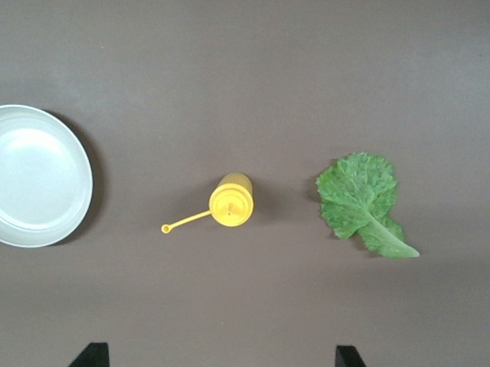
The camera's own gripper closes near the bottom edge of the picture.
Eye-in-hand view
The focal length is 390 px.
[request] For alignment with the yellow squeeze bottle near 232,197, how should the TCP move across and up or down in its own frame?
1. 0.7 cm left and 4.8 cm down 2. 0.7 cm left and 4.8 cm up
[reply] 2. 0.7 cm left and 4.8 cm up
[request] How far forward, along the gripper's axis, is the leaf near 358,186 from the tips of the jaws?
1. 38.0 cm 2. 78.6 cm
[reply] 1. 38.0 cm
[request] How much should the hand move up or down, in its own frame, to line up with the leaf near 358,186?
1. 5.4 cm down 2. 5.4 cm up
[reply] 2. 5.4 cm up
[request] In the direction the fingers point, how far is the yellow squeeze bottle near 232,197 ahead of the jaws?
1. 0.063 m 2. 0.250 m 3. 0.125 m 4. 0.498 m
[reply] 2. 0.250 m
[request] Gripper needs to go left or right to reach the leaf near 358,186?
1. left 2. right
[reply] 2. right
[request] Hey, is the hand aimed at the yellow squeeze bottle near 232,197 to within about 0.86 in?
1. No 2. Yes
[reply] 1. No
